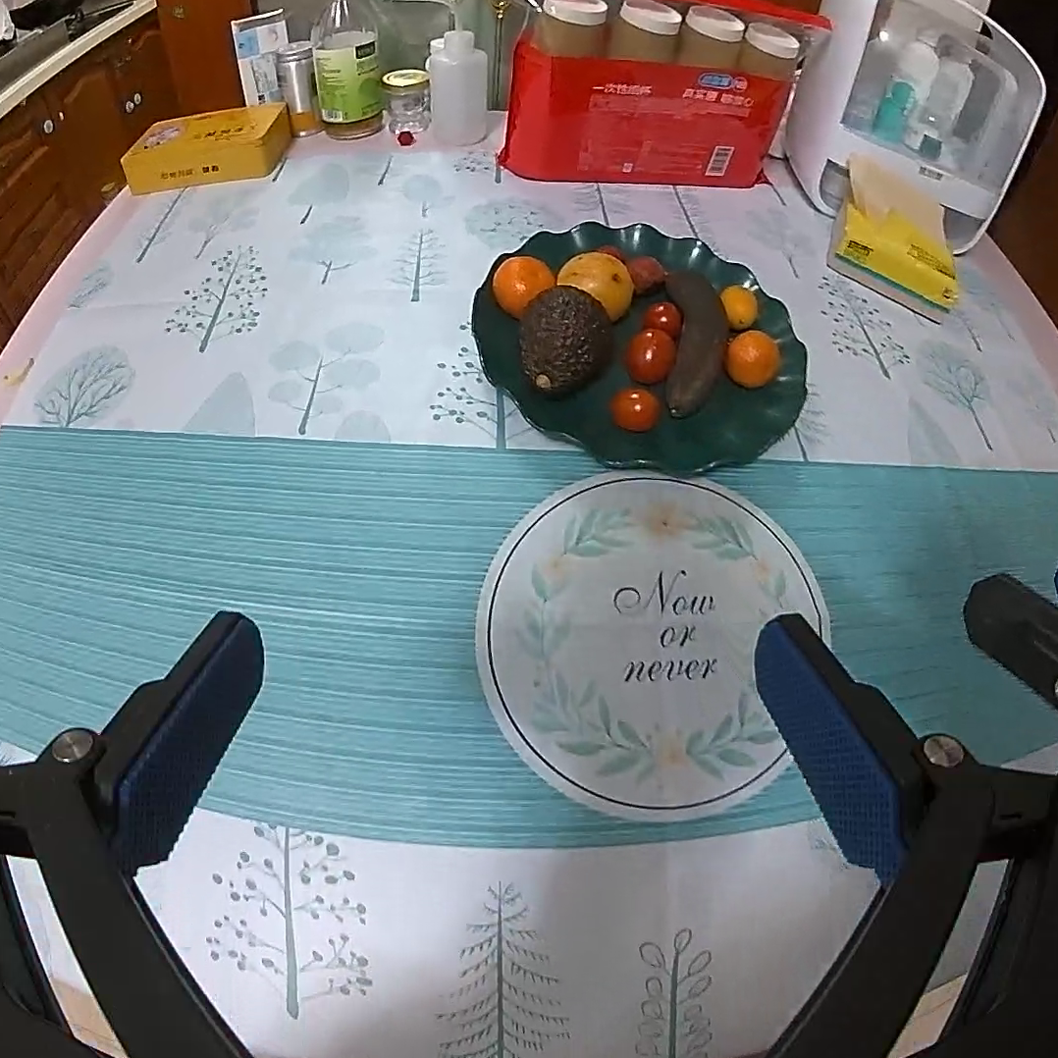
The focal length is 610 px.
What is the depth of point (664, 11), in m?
0.414
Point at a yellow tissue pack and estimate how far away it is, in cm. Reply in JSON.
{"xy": [889, 243], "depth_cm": 45.9}
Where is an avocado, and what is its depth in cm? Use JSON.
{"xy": [567, 336], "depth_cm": 35.6}
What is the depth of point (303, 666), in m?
0.289
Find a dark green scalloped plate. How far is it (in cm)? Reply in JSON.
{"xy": [737, 425], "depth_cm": 37.9}
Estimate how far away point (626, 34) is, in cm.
42.6
